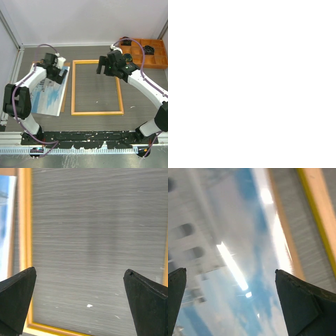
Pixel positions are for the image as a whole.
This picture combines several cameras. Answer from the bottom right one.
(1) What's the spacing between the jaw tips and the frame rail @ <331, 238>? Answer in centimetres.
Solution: About 14.1 centimetres
